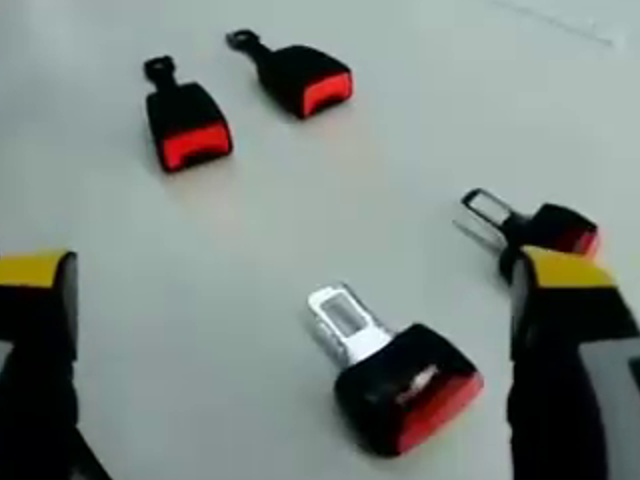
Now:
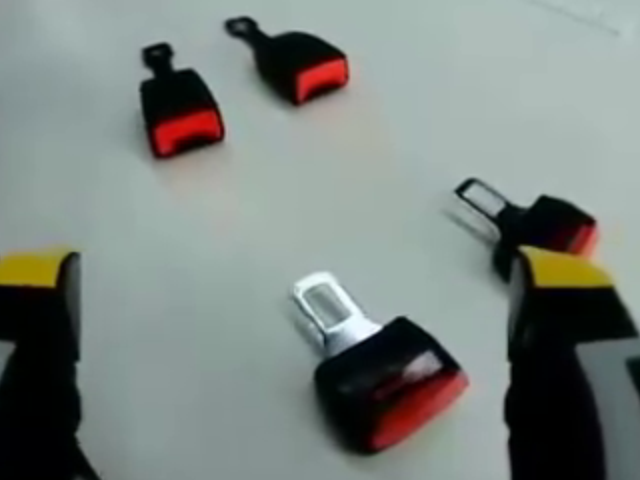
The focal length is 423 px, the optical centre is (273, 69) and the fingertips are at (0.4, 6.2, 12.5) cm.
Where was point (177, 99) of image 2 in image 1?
[183, 112]
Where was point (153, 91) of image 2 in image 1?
[158, 104]
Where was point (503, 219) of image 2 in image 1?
[508, 227]
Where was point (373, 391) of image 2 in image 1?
[394, 396]
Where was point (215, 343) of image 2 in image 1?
[232, 355]
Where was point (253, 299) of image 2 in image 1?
[265, 311]
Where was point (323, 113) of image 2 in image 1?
[327, 126]
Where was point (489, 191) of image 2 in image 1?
[494, 200]
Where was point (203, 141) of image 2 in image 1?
[211, 154]
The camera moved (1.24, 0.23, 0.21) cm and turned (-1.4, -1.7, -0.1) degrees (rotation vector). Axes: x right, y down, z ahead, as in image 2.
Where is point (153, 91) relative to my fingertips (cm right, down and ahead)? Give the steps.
In image 1: (158, 104)
Lens distortion: small
Corrected for the turn = (158, 104) rotated by (1.4, 1.7, 0.1) degrees = (172, 93)
Shift in x = 172 − 153 = 19 px
Pixels from centre = 172 − 273 = -101 px
Depth = (focal length × move right − pixels from centre × move ahead) ÷ shift = (423 × 1.24 − (-101) × 0.21) ÷ 19 = (524.52 − (-21.21)) ÷ 19 = 545.73 ÷ 19 = 28.7 cm
Right of the camera ≈ -8.4 cm
Down from the camera ≈ 1.5 cm
Offset = (right, down, depth) − fingertips = (-8.4, 1.5, 28.7) − (0.4, 6.2, 12.5) = (-8.8, -4.7, 16.2) cm
Would the fingertips close on that exact spot? no
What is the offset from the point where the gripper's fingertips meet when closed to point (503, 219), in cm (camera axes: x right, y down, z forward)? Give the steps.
In image 1: (508, 227)
Lens distortion: too large to triangulate
Depth by eye ≈ 18.8 cm
Right of the camera ≈ 12.0 cm
Down from the camera ≈ 7.8 cm
Offset = (right, down, depth) − fingertips = (12.0, 7.8, 18.8) − (0.4, 6.2, 12.5) = (11.6, 1.6, 6.3) cm
Would the fingertips close on that exact spot? no
